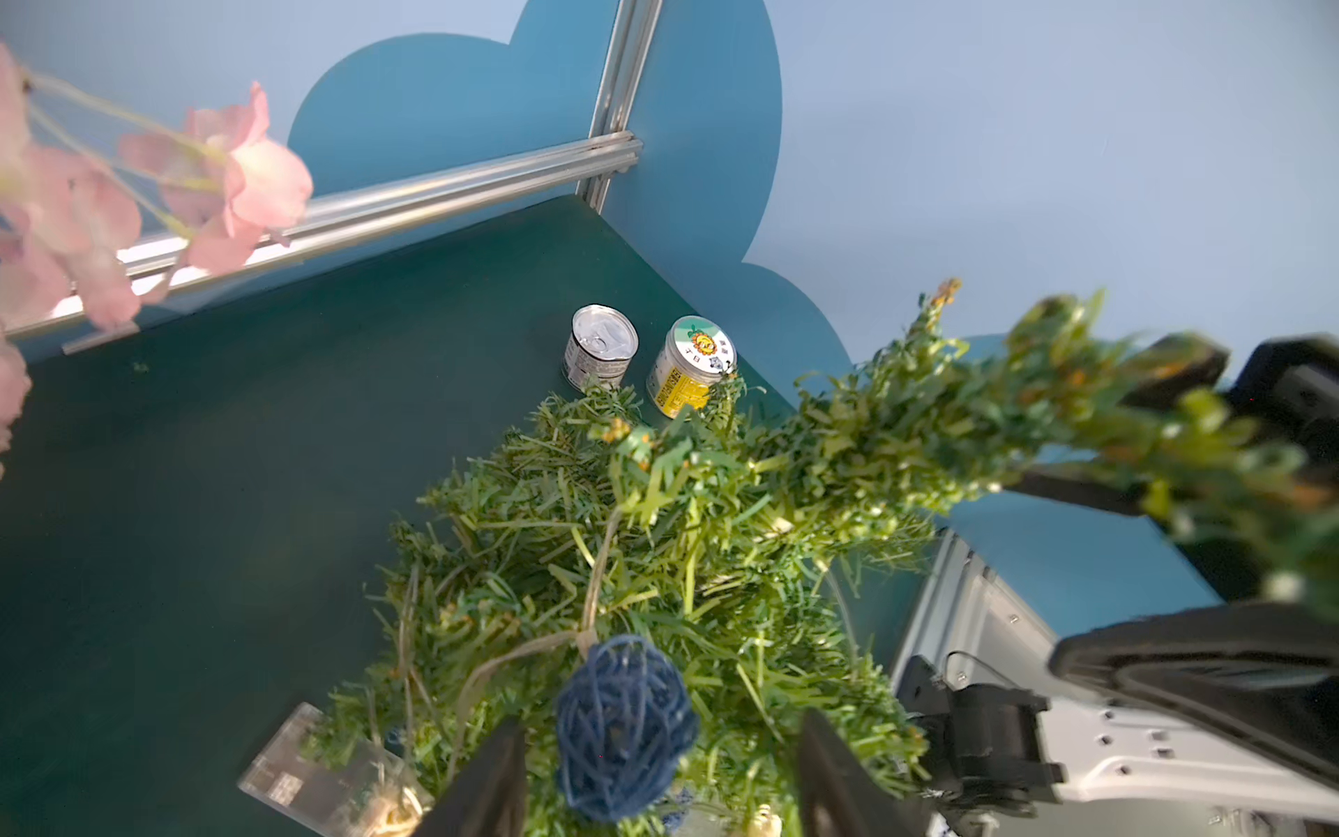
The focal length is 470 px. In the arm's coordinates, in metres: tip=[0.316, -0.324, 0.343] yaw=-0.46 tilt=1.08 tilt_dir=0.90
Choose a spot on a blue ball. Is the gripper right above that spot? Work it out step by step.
Blue ball: pixel (623, 725)
Going straight down, the gripper lands at: (661, 715)
Offset right in the image ≈ -0.009 m
Offset up in the image ≈ -0.002 m
Image right, in the arm's axes = (cos(yaw), sin(yaw)) = (cos(-0.46), sin(-0.46)) = (0.896, -0.444)
Image up, in the arm's axes = (-sin(yaw), cos(yaw)) = (0.444, 0.896)
Move = offset right × image right + offset up × image up = -0.009 × (0.896, -0.444) + (-0.002) × (0.444, 0.896) = (-0.009, 0.002) m
Goal = tip + move = (0.316, -0.324) + (-0.009, 0.002) = (0.307, -0.322) m
Distance to move = √((-0.009)² + 0.002²) = 0.009 m
Lined up (within 0.02 m)? 0.009 < 0.02, so yes
